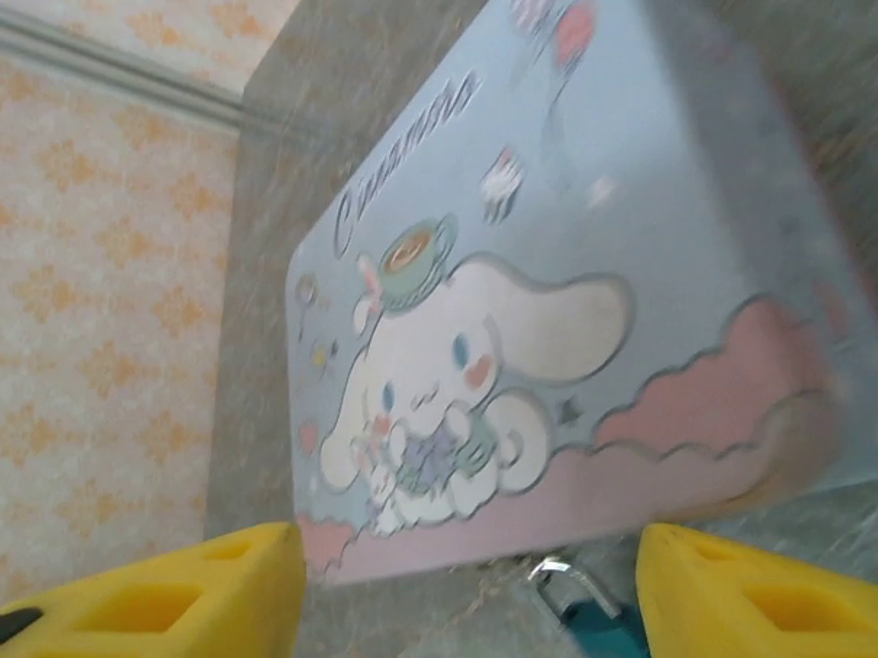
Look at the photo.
Question: Would the tiny teal padlock at (607, 631) remain out ahead of the end effector after it moves 3 cm forward?
Answer: Yes.

Question: The tiny teal padlock at (607, 631), left or right of the fingertips, and how much? A rough figure will do.
Answer: Right 4 cm.

